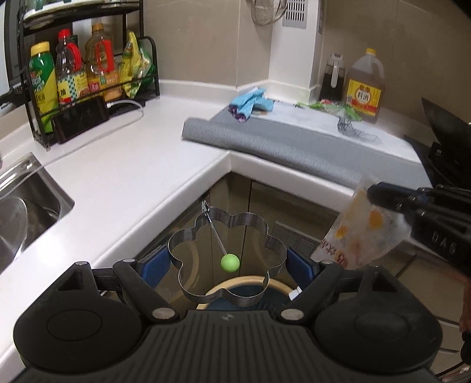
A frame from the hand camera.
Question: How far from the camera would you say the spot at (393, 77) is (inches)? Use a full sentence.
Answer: The spot at (393, 77) has a depth from the camera of 22 inches.

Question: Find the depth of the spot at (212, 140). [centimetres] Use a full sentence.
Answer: In camera coordinates, the spot at (212, 140) has a depth of 42 centimetres.

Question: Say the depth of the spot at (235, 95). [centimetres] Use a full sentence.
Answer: The spot at (235, 95) lies at roughly 58 centimetres from the camera.

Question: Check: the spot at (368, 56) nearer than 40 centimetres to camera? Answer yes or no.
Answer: no

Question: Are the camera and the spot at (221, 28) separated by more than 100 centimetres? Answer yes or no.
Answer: no

